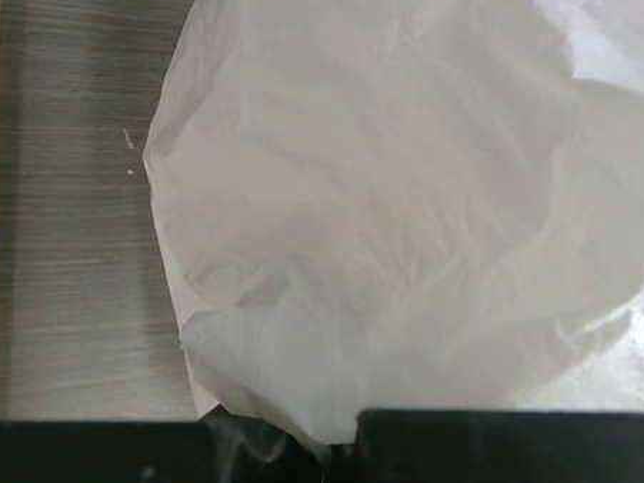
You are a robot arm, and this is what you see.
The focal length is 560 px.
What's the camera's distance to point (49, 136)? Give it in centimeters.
Its depth is about 29.1 centimeters.

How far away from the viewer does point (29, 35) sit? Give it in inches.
It's about 11.2 inches away.

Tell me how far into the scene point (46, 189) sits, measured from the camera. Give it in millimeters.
Around 291 millimeters.

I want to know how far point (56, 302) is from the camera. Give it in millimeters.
I'd say 296 millimeters.

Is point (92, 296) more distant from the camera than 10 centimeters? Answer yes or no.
yes

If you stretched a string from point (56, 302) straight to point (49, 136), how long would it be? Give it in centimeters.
Around 8.6 centimeters, point to point.

